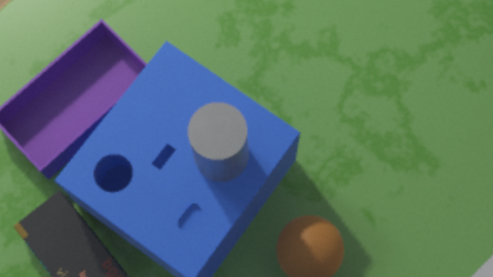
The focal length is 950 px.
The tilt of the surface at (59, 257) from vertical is 90°.
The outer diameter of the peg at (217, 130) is 3.6 cm.
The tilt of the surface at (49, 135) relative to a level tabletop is 0°.
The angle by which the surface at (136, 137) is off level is 0°.
